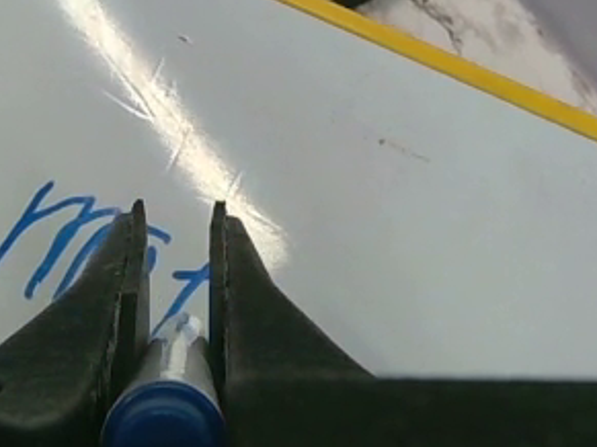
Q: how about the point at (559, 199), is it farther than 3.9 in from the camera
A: Yes
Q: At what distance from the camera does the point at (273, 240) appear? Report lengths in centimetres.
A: The z-distance from the camera to the point at (273, 240) is 21.1 cm.
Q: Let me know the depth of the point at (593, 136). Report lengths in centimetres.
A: The depth of the point at (593, 136) is 21.6 cm.
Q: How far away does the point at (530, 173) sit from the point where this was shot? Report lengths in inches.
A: The point at (530, 173) appears at a camera distance of 8.4 in.
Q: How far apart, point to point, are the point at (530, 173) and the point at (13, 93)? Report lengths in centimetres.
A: A straight line from the point at (530, 173) to the point at (13, 93) would be 14.4 cm long.
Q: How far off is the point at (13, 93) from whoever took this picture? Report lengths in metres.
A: The point at (13, 93) appears at a camera distance of 0.224 m.
